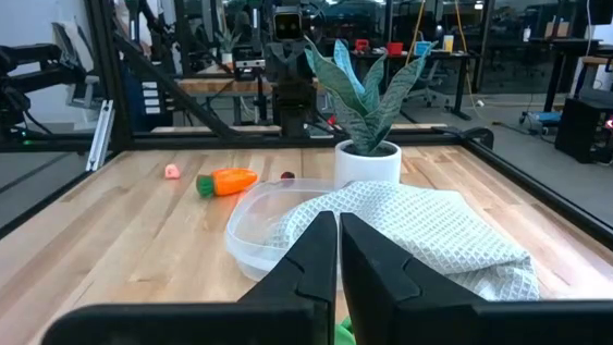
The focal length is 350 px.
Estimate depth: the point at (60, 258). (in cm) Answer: Maybe 39.7 cm.
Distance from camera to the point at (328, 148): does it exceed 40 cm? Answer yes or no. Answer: yes
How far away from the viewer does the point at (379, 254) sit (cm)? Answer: The camera is 7.7 cm from the point at (379, 254).
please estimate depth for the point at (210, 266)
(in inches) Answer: Roughly 15.2 in.
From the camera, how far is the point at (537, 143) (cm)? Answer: Around 351.2 cm.
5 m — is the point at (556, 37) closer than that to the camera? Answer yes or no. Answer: yes
